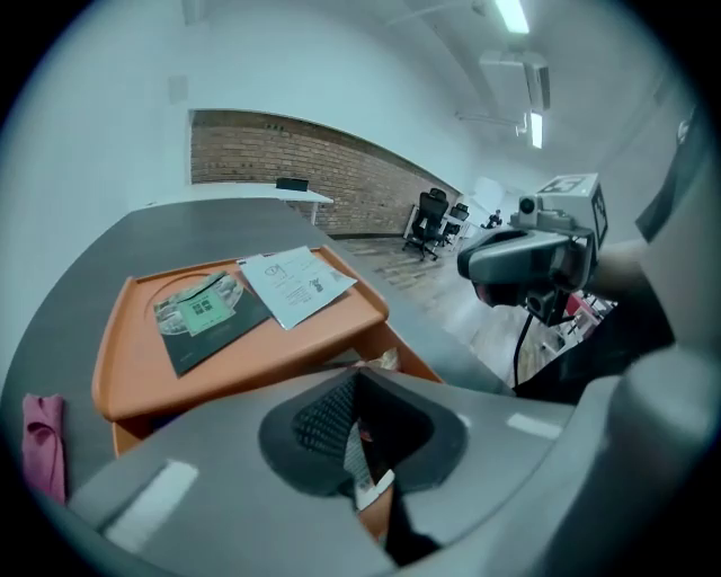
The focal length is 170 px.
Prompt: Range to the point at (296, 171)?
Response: 1.48 m

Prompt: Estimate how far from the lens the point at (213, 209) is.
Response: 0.49 m

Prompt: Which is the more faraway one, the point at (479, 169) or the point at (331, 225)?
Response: the point at (479, 169)

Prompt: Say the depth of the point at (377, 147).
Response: 1.75 m

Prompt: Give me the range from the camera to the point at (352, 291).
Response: 0.17 m

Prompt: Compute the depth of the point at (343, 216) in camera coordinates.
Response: 2.16 m

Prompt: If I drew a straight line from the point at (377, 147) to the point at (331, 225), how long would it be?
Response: 1.17 m

